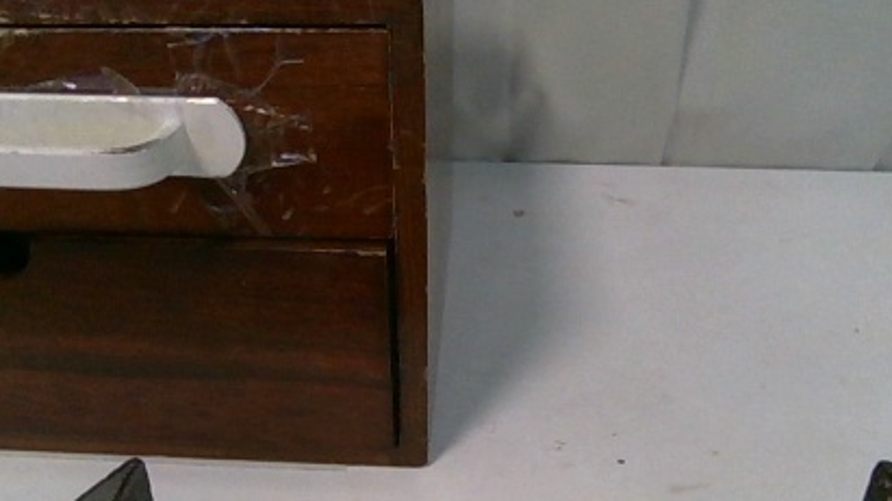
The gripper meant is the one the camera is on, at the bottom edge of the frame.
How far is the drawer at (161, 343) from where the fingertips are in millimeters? About 280 mm.
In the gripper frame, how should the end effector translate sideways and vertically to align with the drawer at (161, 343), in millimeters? 115 mm to the left; 129 mm down.
